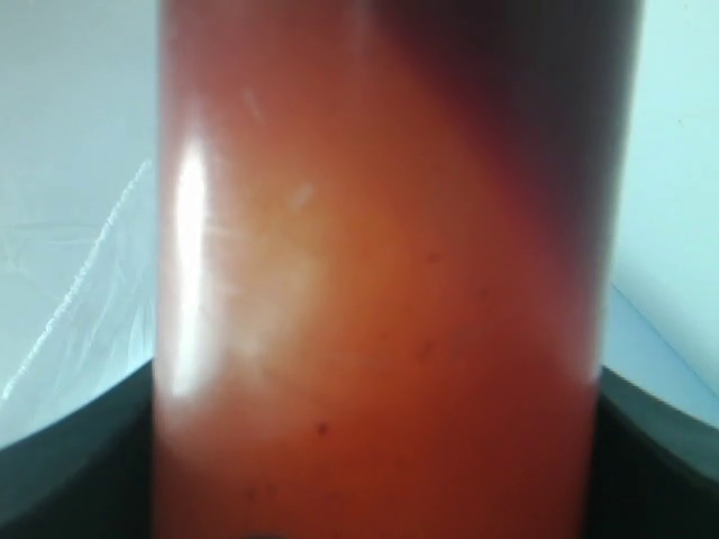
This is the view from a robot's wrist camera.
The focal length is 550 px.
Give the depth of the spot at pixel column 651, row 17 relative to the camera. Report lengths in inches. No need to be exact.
Approximately 10 in
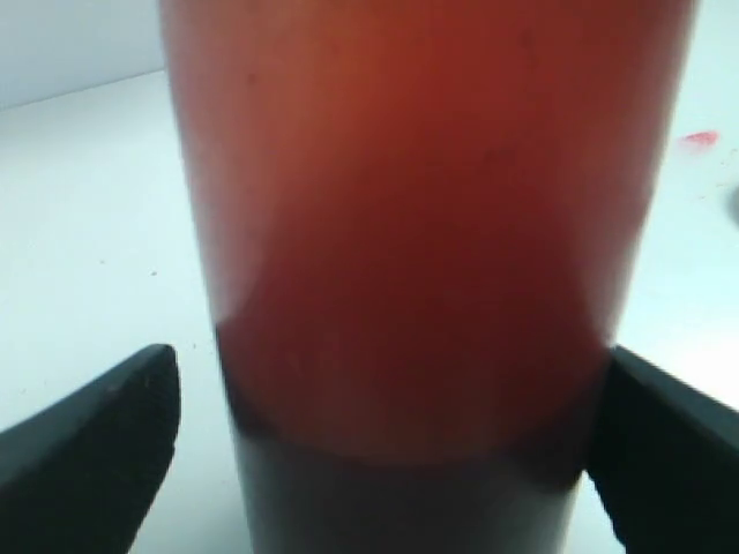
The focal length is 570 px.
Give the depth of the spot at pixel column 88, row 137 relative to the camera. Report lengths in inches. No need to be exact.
Approximately 13 in
